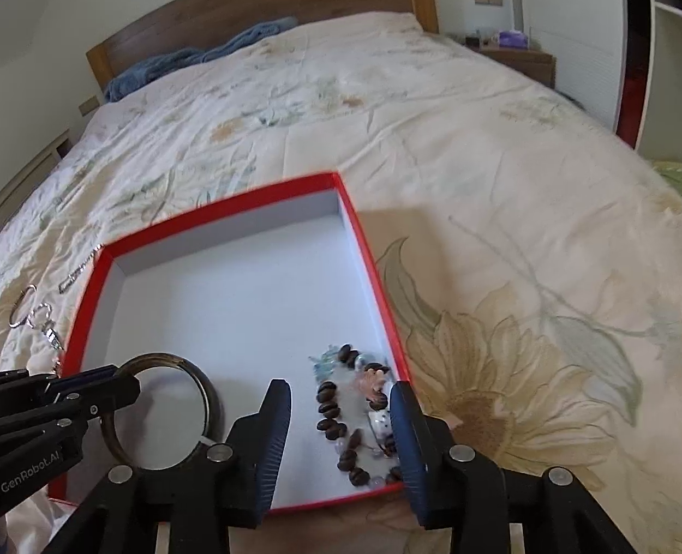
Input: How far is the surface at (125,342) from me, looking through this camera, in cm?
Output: Approx. 21.5 centimeters
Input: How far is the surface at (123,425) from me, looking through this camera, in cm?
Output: Approx. 16.5 centimeters
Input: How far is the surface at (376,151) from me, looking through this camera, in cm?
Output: Approx. 30.4 centimeters
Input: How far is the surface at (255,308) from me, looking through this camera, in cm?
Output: Approx. 21.6 centimeters
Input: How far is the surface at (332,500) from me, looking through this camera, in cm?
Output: Approx. 10.7 centimeters
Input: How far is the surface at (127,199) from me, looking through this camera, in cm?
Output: Approx. 38.8 centimeters
